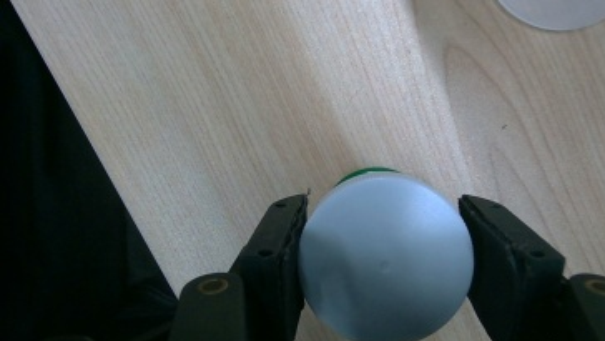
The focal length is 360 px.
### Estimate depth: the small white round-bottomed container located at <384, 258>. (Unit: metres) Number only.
0.078

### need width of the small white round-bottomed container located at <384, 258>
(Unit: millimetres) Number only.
38

